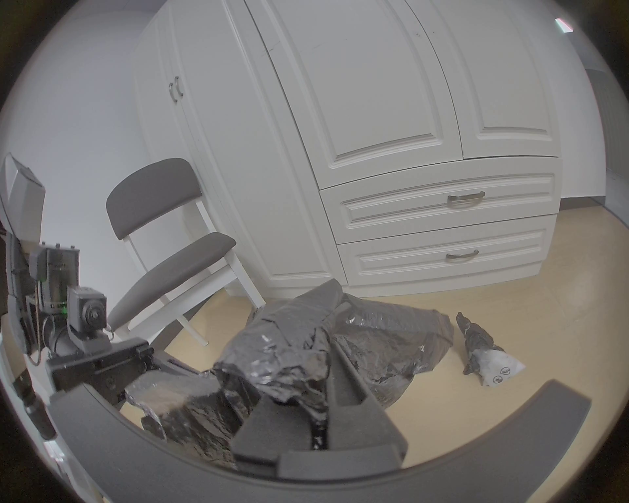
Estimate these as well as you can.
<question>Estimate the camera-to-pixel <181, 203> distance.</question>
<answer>54.1 cm from the camera.</answer>
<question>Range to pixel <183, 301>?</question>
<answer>The camera is 31.3 cm from pixel <183, 301>.</answer>
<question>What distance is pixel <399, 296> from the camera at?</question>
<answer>Looks like 59.5 cm.</answer>
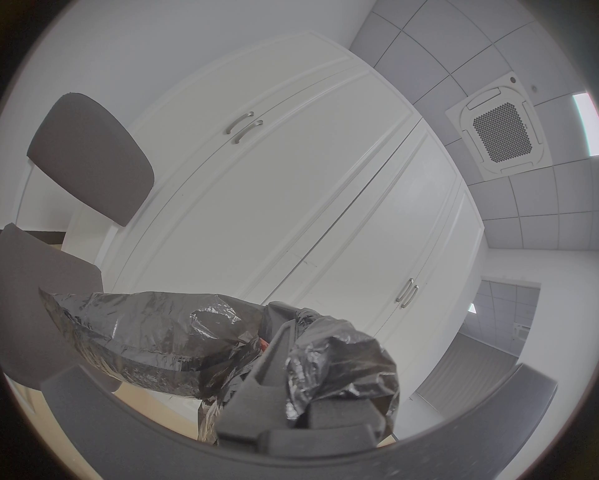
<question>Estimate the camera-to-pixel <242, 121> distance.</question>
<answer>41.3 cm from the camera.</answer>
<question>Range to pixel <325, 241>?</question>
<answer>The camera is 46.2 cm from pixel <325, 241>.</answer>
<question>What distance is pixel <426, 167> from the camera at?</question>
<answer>Looks like 54.5 cm.</answer>
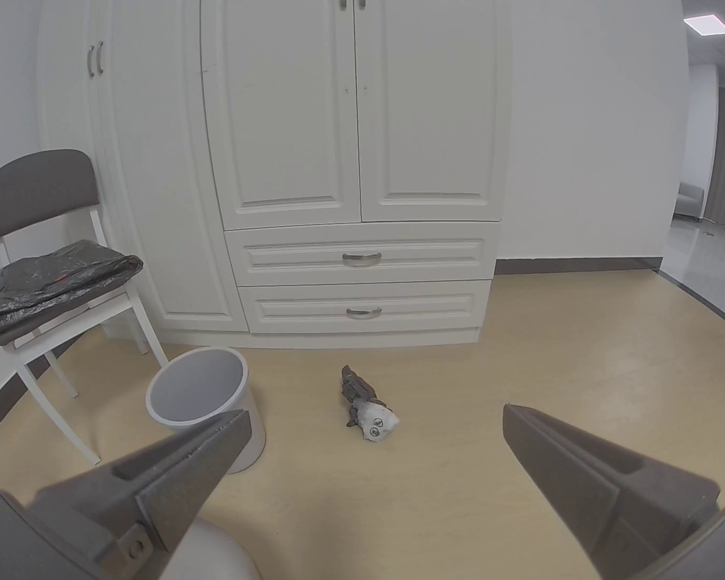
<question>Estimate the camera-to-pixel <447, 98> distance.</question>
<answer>55.9 cm from the camera.</answer>
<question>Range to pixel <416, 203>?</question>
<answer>The camera is 69.2 cm from pixel <416, 203>.</answer>
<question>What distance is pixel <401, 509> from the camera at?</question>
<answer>Looks like 48.3 cm.</answer>
